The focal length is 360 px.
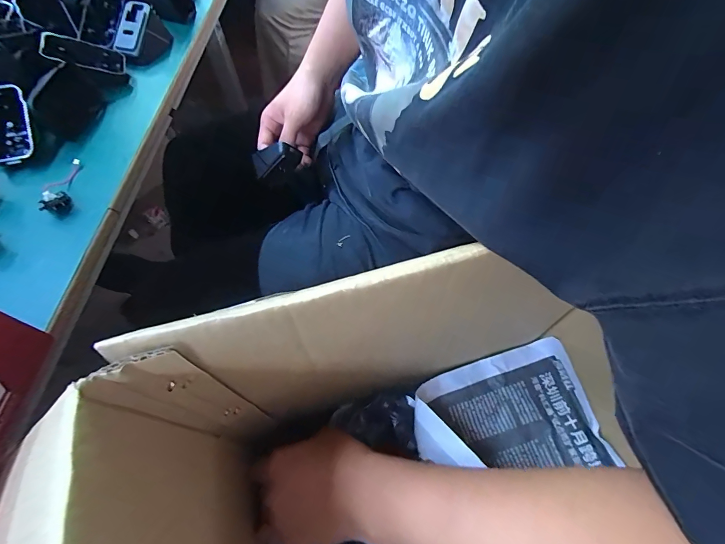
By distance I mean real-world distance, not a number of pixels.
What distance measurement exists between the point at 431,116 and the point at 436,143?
0.014 m

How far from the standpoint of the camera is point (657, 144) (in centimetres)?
10.6

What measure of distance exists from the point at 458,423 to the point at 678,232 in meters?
0.329

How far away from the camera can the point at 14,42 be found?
34.3 centimetres

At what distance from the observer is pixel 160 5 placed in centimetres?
42.1

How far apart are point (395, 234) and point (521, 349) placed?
0.638 ft

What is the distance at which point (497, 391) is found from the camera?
15.40 inches

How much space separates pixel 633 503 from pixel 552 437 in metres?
0.209

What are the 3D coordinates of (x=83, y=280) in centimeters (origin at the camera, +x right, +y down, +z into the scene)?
(-22.2, 0.7, 28.5)

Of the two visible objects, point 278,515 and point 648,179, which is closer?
point 648,179

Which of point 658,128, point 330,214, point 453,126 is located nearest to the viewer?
point 658,128

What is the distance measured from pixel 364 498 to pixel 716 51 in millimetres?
297

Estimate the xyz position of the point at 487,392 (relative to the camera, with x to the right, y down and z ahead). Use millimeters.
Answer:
(137, 132, 392)

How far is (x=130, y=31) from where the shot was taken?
0.398m

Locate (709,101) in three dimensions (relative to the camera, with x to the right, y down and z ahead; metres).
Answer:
(0.093, -0.046, 0.096)

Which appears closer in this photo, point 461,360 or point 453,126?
point 453,126

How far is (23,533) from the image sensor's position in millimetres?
162

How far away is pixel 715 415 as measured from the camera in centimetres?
11.3

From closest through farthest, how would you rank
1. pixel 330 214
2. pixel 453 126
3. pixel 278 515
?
pixel 453 126 < pixel 278 515 < pixel 330 214

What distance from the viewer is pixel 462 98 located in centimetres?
16.4

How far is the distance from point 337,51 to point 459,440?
0.478m

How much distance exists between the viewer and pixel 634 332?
13.1 cm

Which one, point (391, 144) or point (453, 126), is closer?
point (453, 126)
